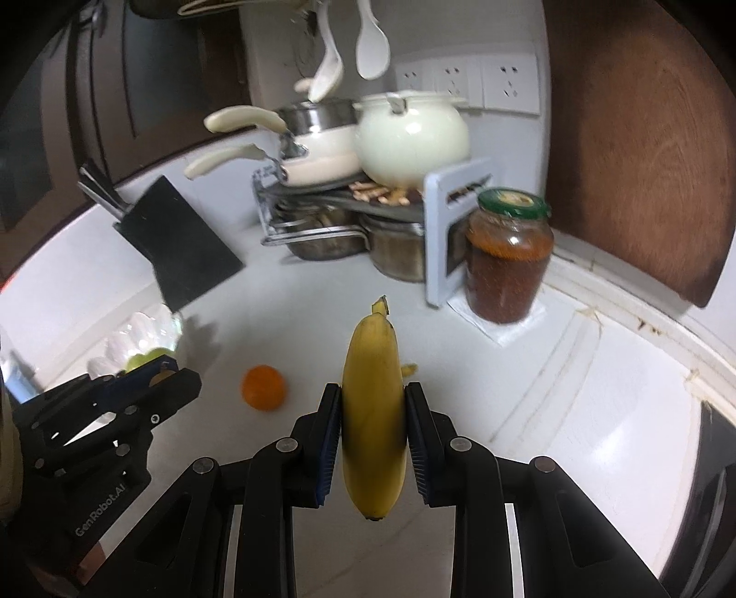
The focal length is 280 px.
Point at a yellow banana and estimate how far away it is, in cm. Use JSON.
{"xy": [374, 433], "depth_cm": 9.9}
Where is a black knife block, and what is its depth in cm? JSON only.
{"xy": [190, 260], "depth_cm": 41.4}
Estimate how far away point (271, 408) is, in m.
0.255
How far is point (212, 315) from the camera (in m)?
0.406
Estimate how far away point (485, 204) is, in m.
0.257
